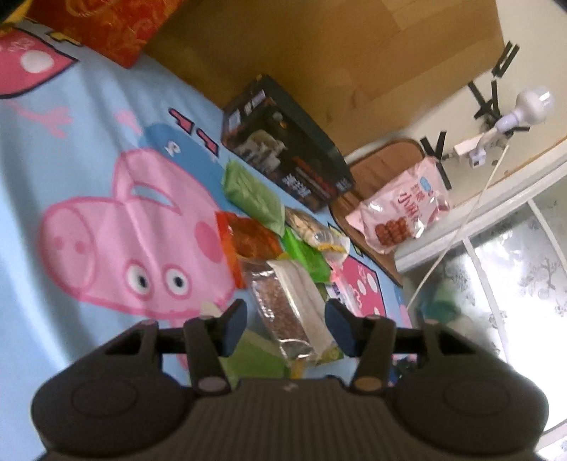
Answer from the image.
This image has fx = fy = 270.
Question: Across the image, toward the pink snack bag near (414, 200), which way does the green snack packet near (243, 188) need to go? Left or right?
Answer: Right.

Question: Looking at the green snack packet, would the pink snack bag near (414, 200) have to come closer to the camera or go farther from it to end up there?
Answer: Closer.

